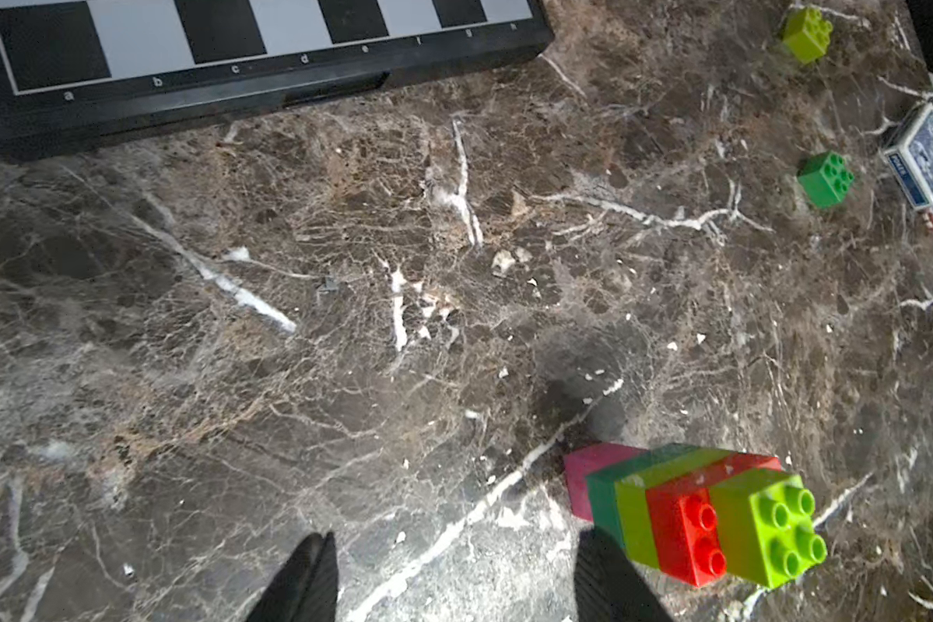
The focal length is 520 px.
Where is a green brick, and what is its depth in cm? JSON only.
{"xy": [774, 547], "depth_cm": 19.5}
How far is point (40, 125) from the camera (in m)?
0.20
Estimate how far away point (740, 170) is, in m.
0.42
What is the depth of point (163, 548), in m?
0.21
